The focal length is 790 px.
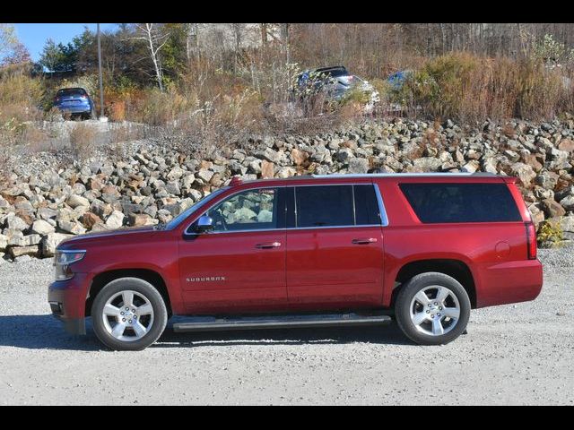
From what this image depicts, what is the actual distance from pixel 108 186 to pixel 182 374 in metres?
11.8

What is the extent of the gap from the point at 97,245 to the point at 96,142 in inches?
519

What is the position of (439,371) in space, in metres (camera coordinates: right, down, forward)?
(1.40, 1.44, 7.29)

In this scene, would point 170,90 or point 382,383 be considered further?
point 170,90

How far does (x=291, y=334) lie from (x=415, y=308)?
151 centimetres

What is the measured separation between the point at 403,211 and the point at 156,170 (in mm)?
11946

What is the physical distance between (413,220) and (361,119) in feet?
45.7

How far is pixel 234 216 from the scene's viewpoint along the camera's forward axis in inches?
335

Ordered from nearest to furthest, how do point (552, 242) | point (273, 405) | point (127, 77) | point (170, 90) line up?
point (273, 405)
point (552, 242)
point (170, 90)
point (127, 77)

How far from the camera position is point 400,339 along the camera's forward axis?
869 centimetres

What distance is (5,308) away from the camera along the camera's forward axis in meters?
10.9

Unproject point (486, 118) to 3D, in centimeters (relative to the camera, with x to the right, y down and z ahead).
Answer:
(552, -267, 2197)

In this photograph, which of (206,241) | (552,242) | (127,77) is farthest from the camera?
(127,77)

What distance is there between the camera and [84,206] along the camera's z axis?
1717 cm

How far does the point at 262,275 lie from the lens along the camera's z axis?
8.27 meters

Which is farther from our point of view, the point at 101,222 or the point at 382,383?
the point at 101,222

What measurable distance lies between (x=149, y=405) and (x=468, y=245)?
12.4 ft

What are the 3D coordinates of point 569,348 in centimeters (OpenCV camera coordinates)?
(287, 135, 808)

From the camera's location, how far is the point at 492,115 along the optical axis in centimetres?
2200

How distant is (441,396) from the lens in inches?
254

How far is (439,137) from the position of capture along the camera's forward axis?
21.1 metres

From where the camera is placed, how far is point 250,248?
27.1ft

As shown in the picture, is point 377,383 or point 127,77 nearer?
point 377,383
